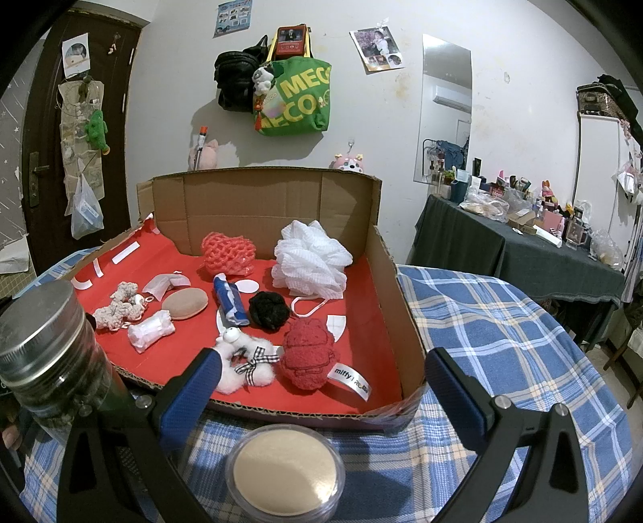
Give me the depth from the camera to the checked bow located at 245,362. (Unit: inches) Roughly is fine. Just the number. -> 7
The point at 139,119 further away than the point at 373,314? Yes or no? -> yes
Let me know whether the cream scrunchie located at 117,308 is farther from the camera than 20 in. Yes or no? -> no
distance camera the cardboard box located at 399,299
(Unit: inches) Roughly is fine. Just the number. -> 7
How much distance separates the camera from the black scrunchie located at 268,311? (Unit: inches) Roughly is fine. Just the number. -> 9
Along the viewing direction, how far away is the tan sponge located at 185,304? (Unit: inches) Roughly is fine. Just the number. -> 9
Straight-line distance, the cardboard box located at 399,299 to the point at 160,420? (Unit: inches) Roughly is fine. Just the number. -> 6
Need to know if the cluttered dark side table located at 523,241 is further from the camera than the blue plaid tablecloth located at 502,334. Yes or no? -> yes
